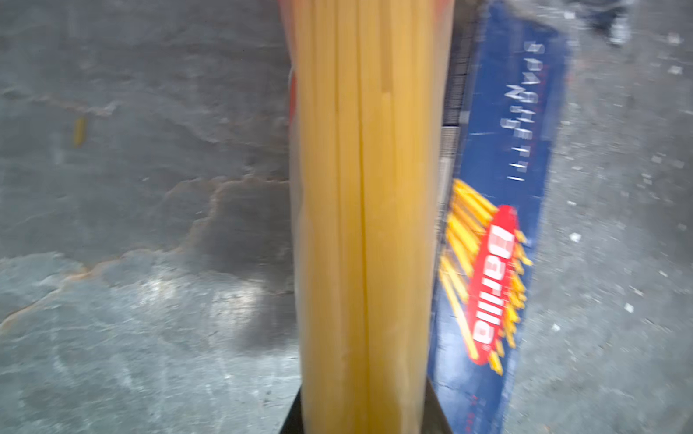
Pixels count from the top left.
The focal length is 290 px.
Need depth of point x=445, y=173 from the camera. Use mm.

148mm

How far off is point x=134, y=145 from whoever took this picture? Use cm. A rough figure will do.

13cm

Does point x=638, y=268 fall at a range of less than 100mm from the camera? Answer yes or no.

no

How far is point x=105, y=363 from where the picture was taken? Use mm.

146mm

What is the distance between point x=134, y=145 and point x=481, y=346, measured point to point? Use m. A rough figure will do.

0.19m

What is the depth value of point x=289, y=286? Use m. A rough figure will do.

0.16m

